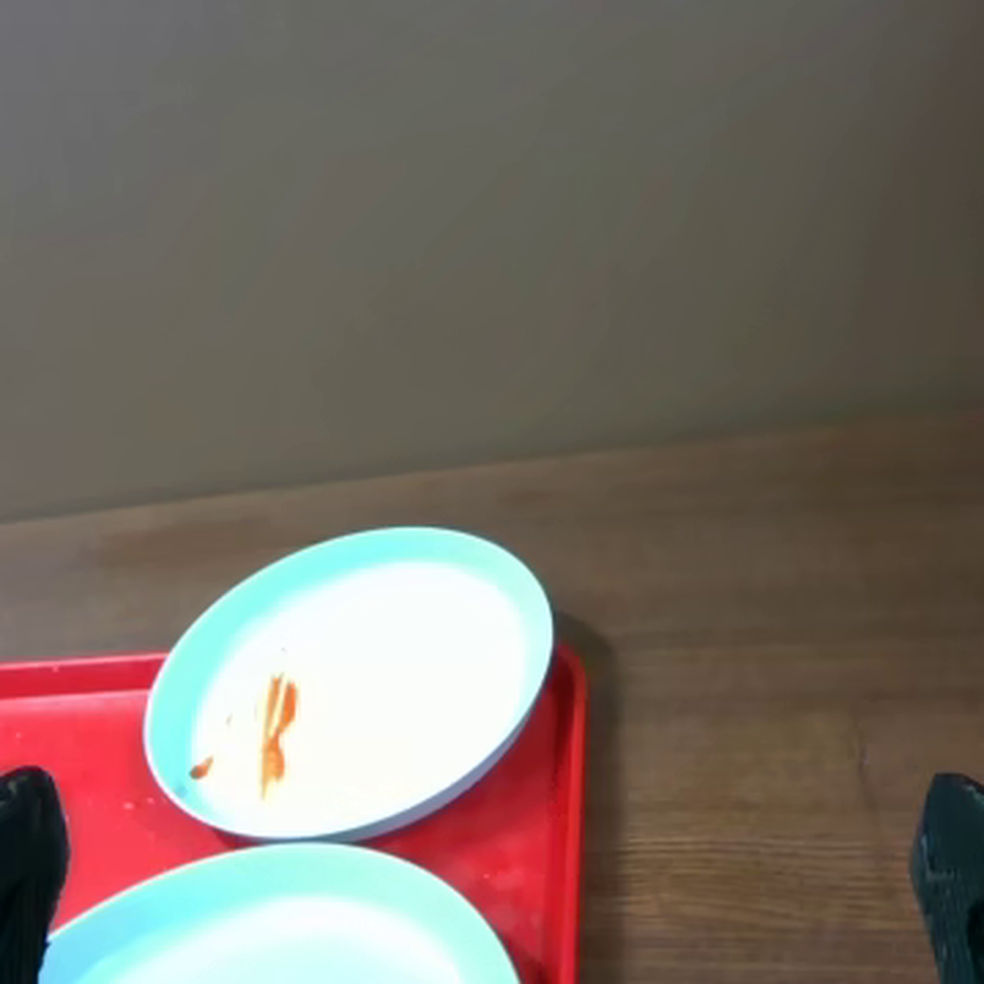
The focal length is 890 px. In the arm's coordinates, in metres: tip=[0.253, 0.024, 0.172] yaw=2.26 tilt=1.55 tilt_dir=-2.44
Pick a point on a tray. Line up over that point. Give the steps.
Tray: at (45, 714)
Going straight down, the gripper lands: below the image
Gap right in the image ≈ -0.266 m
Gap up in the image ≈ 0.281 m
Image right, in the arm's axes = (cos(yaw), sin(yaw)) = (cos(2.26), sin(2.26)) = (-0.636, 0.772)
Image up, in the arm's axes = (-sin(yaw), cos(yaw)) = (-0.772, -0.636)
Move = gap right × image right + gap up × image up = -0.266 × (-0.636, 0.772) + 0.281 × (-0.772, -0.636) = (-0.048, -0.384) m
Target = tip + move = (0.253, 0.024) + (-0.048, -0.384) = (0.205, -0.360) m
Distance to move = √((-0.048)² + (-0.384)²) = 0.387 m
Lined up before the move (within 0.02 m)? 0.387 ≥ 0.02, so no
